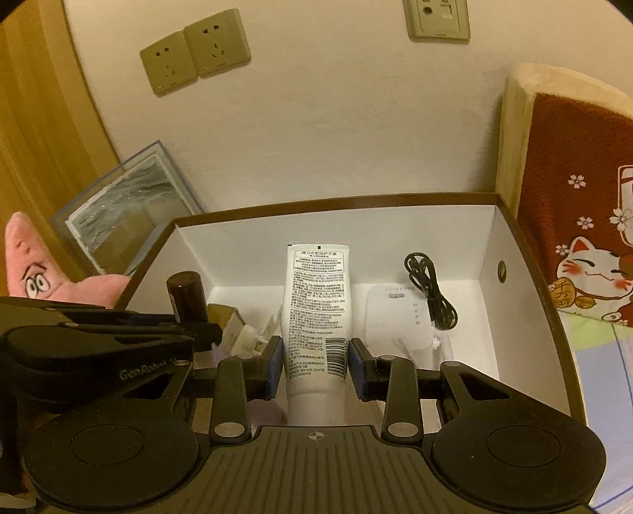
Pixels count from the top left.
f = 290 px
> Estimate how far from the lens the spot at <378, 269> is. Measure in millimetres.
312 millimetres
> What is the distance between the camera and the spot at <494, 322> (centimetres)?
25.0 centimetres
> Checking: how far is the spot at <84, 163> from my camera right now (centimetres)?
35.5 centimetres
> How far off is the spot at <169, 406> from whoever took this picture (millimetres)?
61 millimetres
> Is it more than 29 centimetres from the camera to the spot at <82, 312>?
nope
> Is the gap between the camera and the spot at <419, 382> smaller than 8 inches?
yep
